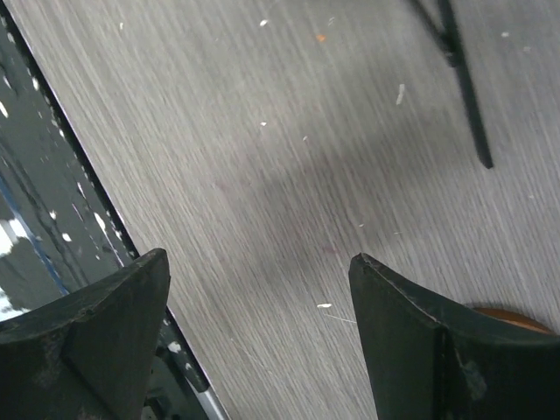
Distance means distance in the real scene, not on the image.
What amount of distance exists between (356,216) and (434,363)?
0.136m

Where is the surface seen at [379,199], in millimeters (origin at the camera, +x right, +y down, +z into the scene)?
(53, -5, 205)

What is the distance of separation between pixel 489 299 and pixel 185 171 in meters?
0.185

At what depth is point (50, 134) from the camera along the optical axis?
0.223 meters

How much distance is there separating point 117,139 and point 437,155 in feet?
0.583

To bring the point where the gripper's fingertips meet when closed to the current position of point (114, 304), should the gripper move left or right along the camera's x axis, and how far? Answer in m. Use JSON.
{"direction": "left", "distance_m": 0.034}

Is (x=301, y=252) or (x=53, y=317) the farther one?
(x=301, y=252)

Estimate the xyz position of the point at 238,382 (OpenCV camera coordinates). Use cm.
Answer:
(-2.8, 11.6, 25.1)

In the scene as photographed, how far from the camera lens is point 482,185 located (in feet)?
0.641

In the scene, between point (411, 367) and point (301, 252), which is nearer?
point (411, 367)

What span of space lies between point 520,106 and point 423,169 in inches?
2.03

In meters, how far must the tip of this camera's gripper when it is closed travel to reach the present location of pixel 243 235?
0.075

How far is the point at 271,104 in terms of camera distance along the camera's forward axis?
7.89 inches

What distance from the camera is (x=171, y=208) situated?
0.225 metres

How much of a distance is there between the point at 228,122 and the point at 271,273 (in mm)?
91

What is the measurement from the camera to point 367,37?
18.5 cm

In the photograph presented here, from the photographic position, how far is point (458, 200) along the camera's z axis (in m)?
0.199

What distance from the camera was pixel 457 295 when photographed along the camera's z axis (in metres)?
0.212

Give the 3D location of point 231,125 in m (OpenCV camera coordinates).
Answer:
(-0.027, -0.046, 0.207)

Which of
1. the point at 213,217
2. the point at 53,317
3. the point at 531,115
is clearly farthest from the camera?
the point at 213,217

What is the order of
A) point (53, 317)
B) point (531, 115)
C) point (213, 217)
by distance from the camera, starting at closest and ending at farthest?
1. point (53, 317)
2. point (531, 115)
3. point (213, 217)

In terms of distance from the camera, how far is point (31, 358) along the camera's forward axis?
0.061 metres

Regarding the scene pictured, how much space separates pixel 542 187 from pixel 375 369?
139 millimetres

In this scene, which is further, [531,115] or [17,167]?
[17,167]

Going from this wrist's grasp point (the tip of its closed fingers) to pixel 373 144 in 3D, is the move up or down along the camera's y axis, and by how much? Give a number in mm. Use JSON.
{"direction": "up", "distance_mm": 54}

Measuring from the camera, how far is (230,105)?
0.669 ft

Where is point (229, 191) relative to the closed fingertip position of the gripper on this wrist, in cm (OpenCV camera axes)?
(-2.0, -3.1, 6.8)
